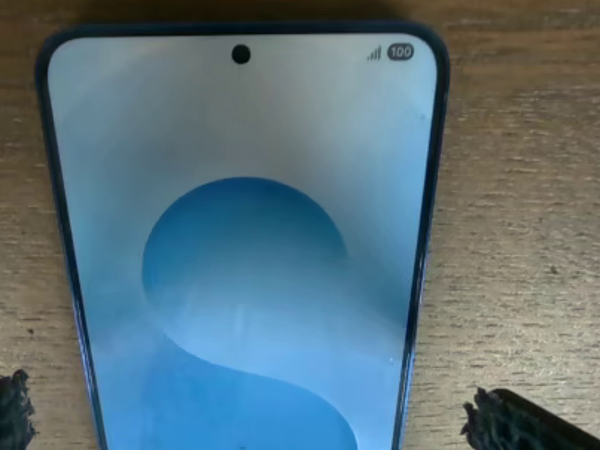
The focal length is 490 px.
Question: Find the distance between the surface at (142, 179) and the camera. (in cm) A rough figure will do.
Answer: Roughly 9 cm.

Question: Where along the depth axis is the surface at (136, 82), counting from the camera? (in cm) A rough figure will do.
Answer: The depth is 9 cm.

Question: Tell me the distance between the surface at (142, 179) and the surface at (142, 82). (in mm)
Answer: roughly 18 mm

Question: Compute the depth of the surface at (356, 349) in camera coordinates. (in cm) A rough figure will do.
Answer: 11 cm from the camera.

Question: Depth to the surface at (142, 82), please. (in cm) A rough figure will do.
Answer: Depth: 9 cm.

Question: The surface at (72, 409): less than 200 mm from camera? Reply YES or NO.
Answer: YES

